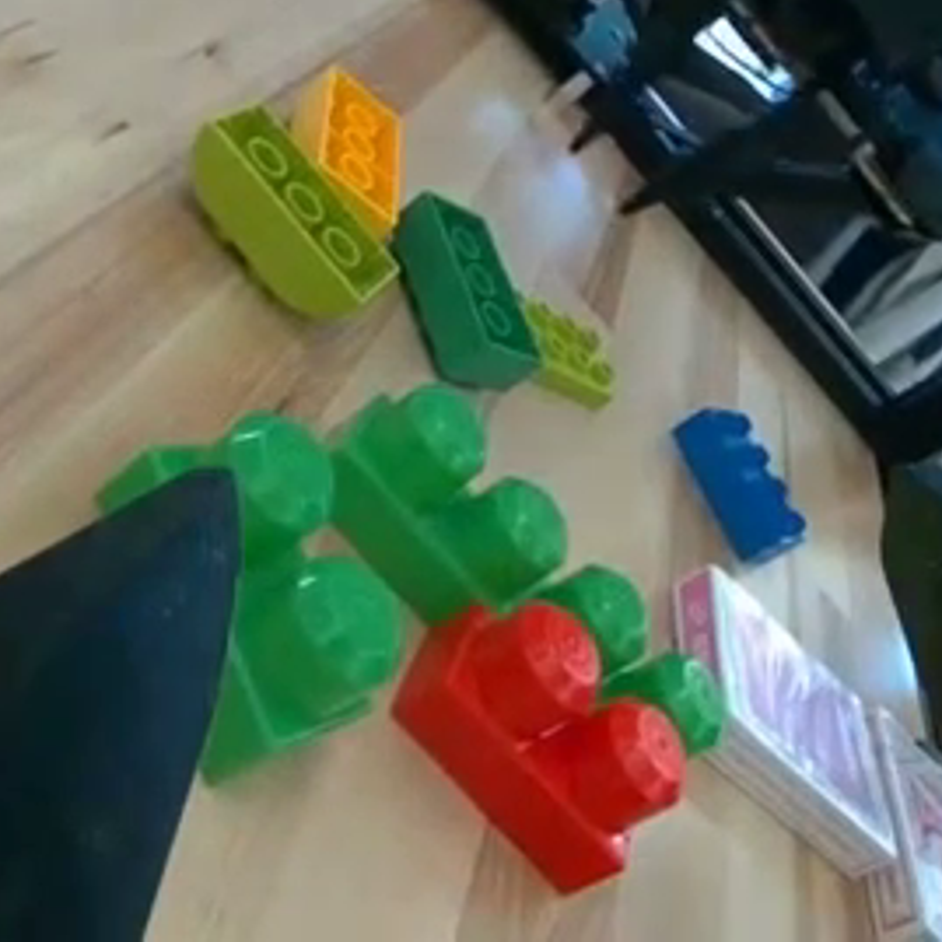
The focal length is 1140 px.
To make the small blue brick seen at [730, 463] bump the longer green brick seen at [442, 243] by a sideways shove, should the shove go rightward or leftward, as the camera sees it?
leftward
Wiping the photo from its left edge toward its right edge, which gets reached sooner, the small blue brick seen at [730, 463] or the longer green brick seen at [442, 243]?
the longer green brick
